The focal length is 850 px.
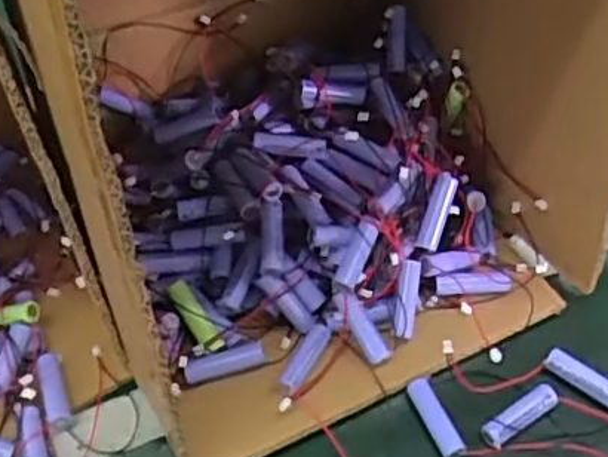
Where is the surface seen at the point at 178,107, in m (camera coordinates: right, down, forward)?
(-0.095, -0.092, 0.641)

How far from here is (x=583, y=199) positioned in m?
0.54

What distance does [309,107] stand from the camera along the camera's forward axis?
1.956 ft

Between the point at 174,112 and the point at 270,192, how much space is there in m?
0.13

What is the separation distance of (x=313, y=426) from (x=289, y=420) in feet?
0.05

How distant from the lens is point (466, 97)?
59.9cm

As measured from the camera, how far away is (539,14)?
22.66 inches

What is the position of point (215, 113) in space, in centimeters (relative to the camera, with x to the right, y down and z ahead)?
(-6.3, -8.3, 60.8)

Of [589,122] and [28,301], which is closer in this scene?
[589,122]

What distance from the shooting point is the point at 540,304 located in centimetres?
57.0

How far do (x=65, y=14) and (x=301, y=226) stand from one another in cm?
32.2

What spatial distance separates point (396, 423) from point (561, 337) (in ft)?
0.43

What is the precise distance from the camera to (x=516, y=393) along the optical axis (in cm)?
53.7

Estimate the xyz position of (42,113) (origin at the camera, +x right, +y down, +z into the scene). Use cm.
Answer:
(-12.3, -5.4, 39.9)

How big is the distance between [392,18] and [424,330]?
8.94 inches

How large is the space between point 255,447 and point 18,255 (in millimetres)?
249

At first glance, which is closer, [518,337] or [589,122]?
[589,122]

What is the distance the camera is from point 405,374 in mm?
540

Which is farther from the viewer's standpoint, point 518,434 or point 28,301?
point 28,301

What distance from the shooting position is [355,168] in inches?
23.26

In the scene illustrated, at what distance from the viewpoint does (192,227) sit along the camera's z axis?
1.890ft
